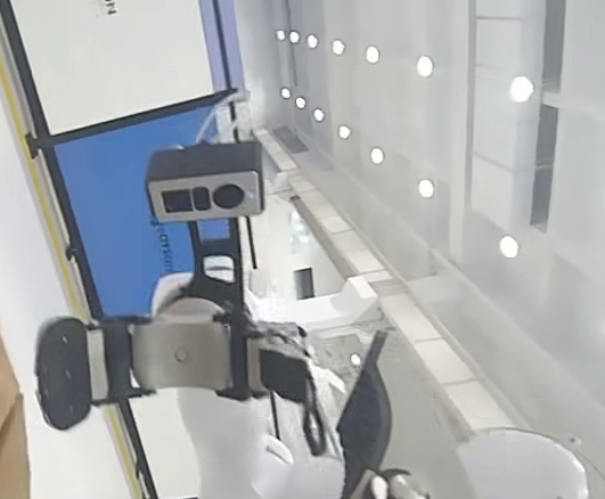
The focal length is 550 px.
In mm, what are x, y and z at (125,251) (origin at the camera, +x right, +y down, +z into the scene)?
(-1024, -8, 3203)

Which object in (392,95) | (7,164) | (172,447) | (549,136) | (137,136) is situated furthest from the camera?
(392,95)

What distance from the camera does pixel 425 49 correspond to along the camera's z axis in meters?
6.366

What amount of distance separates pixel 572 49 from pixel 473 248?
207.3cm

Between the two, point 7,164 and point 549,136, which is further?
point 549,136

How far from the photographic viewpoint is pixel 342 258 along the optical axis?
7206 millimetres

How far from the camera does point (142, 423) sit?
364.7 cm

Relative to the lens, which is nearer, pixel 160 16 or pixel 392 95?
pixel 160 16

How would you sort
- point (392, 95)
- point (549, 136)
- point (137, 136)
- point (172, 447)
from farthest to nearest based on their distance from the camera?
1. point (392, 95)
2. point (549, 136)
3. point (172, 447)
4. point (137, 136)

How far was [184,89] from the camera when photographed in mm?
2905

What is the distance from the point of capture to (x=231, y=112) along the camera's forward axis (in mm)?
3098

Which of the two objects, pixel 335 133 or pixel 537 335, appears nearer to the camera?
pixel 537 335

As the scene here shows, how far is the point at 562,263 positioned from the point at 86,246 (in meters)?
4.152

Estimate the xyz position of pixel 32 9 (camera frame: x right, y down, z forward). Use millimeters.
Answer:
(-1289, -1220, 2570)

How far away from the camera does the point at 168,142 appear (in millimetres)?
3022

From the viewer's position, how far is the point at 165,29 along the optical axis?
108.69 inches

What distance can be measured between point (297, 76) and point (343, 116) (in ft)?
2.432

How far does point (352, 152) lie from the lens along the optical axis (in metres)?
7.465

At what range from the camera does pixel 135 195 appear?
121.69 inches

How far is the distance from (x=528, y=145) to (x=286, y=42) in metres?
3.056

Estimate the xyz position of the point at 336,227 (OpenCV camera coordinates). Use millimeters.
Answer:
(400, -268, 7404)

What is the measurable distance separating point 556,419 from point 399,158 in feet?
10.447

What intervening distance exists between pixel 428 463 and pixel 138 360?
8.94 inches
